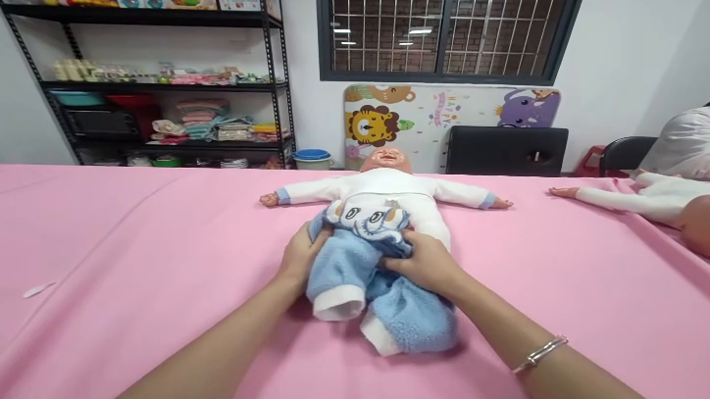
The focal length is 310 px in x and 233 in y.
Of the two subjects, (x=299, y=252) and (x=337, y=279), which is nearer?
(x=337, y=279)

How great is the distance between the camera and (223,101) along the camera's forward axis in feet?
7.410

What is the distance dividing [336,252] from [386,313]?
9.0 centimetres

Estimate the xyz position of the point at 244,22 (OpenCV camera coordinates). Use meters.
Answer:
(-0.654, -1.403, 1.799)

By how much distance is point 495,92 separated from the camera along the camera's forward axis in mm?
2175

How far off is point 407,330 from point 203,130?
242.8 centimetres

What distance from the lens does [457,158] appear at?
7.518 ft

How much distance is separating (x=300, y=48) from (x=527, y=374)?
7.715 feet

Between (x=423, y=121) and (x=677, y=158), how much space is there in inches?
59.87

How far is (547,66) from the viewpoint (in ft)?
6.996

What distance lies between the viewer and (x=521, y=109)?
88.97 inches

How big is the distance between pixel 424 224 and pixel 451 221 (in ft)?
0.396

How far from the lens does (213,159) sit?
94.25 inches

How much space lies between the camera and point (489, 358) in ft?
1.018

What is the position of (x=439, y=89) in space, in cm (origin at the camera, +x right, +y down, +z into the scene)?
(60.0, -103.4, 209.6)

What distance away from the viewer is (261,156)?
2.253 meters

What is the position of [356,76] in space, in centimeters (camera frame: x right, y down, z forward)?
(1.3, -115.1, 210.9)

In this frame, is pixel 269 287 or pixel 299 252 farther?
pixel 299 252

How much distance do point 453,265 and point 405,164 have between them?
0.379m

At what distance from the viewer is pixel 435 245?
33.9 centimetres
